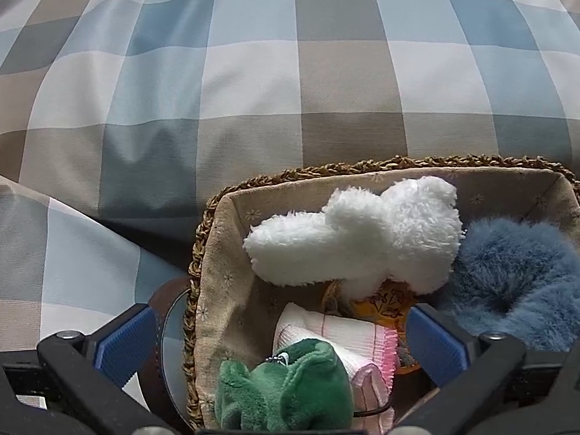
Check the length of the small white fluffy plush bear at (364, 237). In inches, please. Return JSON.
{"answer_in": 4.3}
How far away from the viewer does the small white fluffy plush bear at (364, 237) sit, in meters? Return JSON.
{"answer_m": 0.208}
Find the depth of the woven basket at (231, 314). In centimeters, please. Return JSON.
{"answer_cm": 22.5}
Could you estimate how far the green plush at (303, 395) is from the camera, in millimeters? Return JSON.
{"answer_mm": 145}
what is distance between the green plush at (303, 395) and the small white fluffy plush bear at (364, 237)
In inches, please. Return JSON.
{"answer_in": 3.5}
